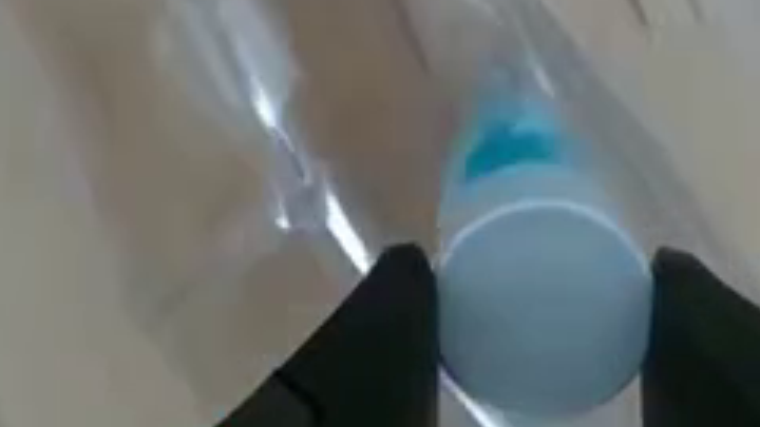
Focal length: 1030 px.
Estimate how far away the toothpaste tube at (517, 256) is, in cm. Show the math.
Physical size ≈ 2.0 cm
Edge pixels: (438, 256), (644, 256)
Size in the image = 644 - 438 = 206 px
Distance = focal length · physical size / size in the image = 1030 · 2.0 / 206 = 10.0 cm
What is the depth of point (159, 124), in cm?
21.5
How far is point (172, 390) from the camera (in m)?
0.221
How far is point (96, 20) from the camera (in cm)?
21.4
